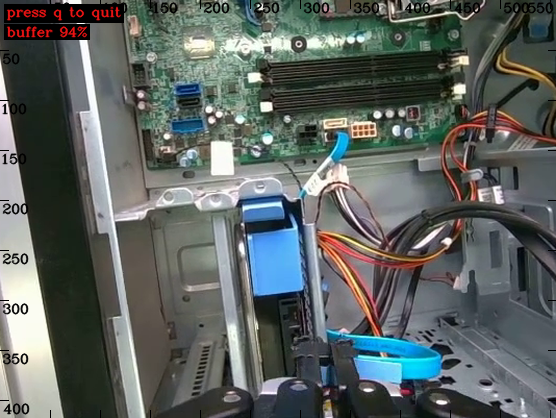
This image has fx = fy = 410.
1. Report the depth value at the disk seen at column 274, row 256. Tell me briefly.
17.4 centimetres from the camera.
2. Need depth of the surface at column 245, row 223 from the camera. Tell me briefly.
Depth: 17.2 centimetres.
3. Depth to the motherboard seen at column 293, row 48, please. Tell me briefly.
31.0 centimetres or so.
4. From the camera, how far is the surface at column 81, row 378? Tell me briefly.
15.6 centimetres.
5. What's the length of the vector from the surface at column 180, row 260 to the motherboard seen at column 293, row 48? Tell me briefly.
They're about 18.7 centimetres apart.
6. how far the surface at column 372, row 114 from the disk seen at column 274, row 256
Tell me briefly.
Straight line: 18.3 centimetres.
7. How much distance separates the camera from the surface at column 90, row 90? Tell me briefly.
It's about 15.4 centimetres away.
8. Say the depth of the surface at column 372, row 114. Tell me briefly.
Looks like 31.4 centimetres.
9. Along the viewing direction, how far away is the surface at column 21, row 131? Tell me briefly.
About 14.6 centimetres from the camera.
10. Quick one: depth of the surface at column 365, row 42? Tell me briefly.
The depth is 31.3 centimetres.
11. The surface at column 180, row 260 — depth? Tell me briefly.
The surface at column 180, row 260 sits about 33.4 centimetres away.
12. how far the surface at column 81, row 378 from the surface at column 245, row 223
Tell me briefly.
I get 8.5 centimetres.
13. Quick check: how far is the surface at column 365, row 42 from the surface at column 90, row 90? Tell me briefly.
The distance is about 22.6 centimetres.
